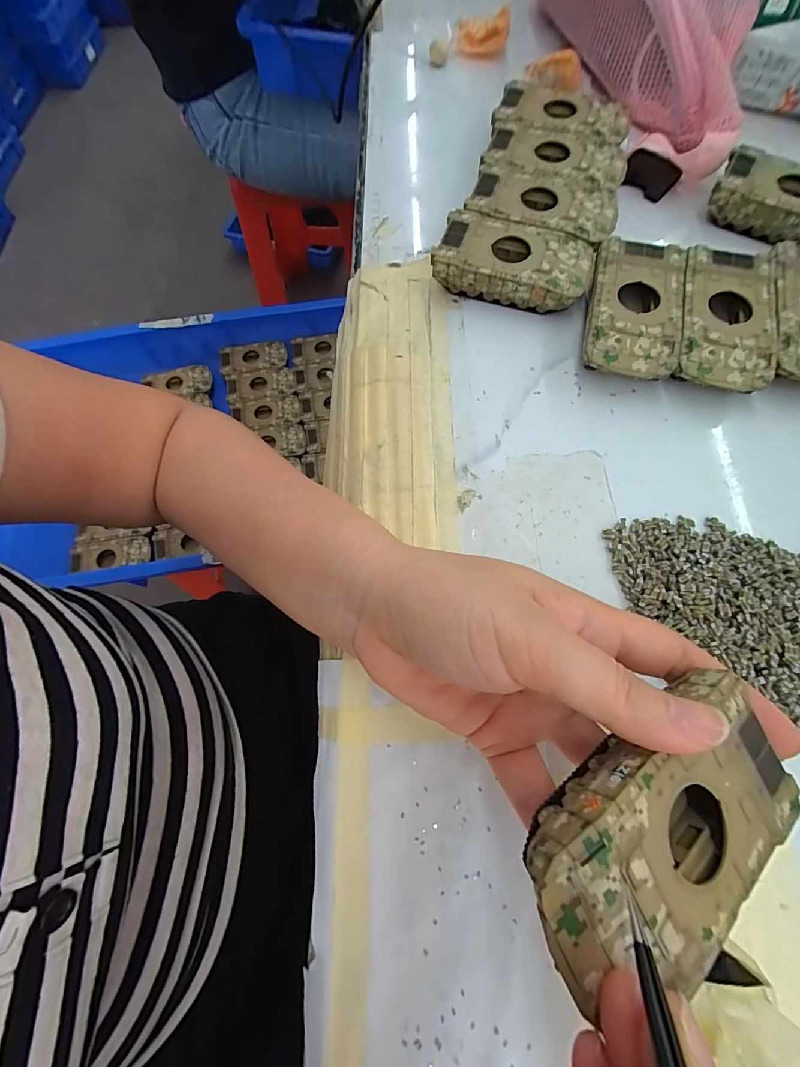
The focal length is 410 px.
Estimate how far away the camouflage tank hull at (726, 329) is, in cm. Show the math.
Opposite edges: (726, 251), (726, 390)
Physical size ≈ 8.4 cm
Apparent size = 390 - 251 = 139 px
Depth = focal length · physical size / apparent size = 410 · 8.4 / 139 = 24.8 cm
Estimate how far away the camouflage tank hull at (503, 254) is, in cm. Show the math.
Opposite edges: (435, 247), (589, 284)
Physical size ≈ 10.4 cm
Apparent size = √((589 - 435)² + (284 - 247)²) = 158 px
Depth = focal length · physical size / apparent size = 410 · 10.4 / 158 = 27.0 cm
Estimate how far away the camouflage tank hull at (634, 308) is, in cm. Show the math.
Opposite edges: (646, 243), (626, 377)
Physical size ≈ 8.4 cm
Apparent size = √((646 - 626)² + (377 - 243)²) = 135 px
Depth = focal length · physical size / apparent size = 410 · 8.4 / 135 = 25.5 cm
